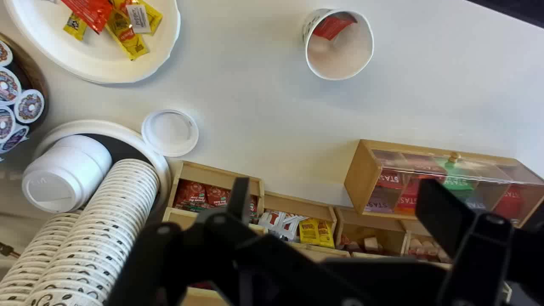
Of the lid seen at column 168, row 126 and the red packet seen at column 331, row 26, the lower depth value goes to the red packet.
